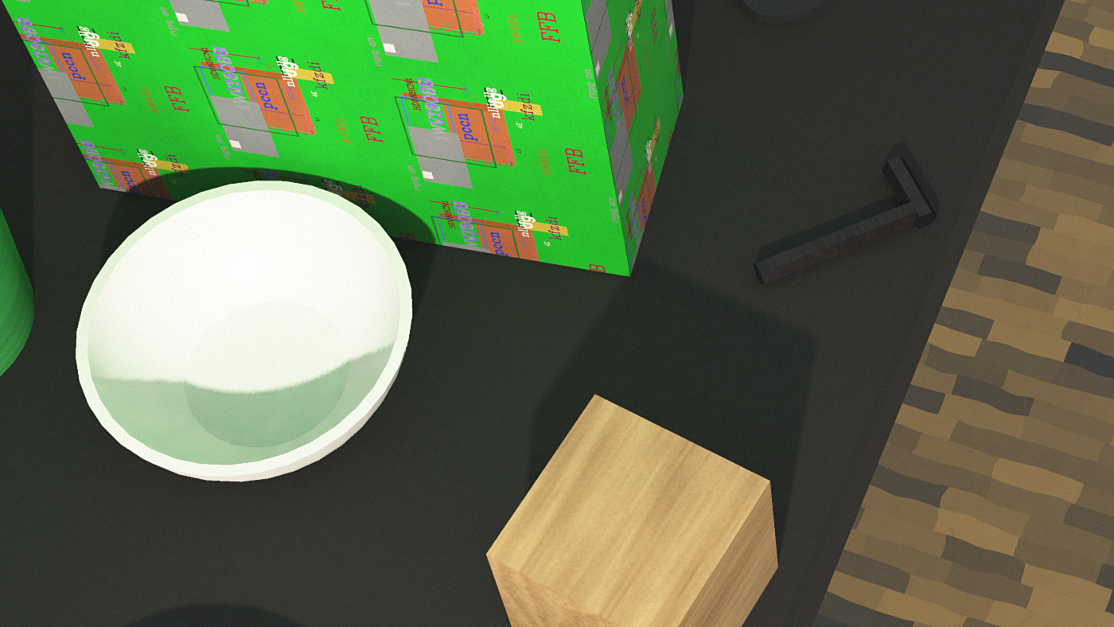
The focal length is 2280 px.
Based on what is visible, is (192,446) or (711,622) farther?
(192,446)

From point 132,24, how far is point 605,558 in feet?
0.575

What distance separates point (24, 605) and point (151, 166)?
12.3 cm

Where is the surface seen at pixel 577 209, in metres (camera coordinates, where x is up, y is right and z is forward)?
(0.026, 0.005, 0.570)

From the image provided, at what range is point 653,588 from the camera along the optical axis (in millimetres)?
497

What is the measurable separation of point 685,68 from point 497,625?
0.170m

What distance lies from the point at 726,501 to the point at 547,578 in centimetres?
4.3

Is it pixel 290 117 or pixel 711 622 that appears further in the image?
pixel 290 117

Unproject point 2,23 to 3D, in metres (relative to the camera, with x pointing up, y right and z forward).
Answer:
(0.085, -0.162, 0.664)

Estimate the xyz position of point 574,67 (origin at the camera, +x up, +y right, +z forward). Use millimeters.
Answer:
(56, 4, 517)

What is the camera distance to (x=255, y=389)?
58.4 cm

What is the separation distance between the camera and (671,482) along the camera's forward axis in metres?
0.509

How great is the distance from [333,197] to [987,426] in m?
0.841

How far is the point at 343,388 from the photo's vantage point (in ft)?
1.907

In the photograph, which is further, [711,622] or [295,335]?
[295,335]

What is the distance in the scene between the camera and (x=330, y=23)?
528 mm

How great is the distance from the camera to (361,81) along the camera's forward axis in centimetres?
54.6

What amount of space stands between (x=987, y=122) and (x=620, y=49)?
120 millimetres

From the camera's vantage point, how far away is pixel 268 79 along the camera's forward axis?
21.91 inches

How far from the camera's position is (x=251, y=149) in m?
0.587

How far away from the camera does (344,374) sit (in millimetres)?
583
